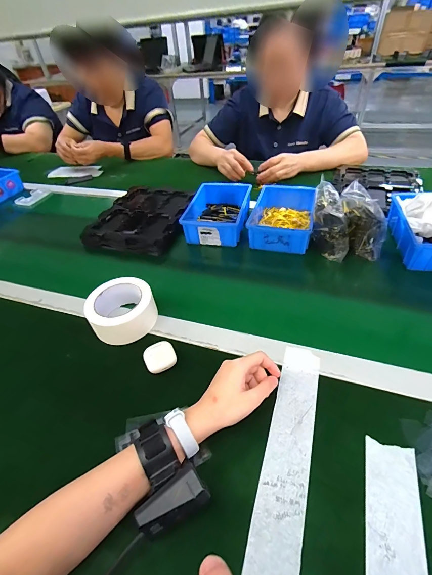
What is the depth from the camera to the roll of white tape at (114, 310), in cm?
49.9
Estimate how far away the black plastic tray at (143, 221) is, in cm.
77.4
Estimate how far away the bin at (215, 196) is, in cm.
71.5
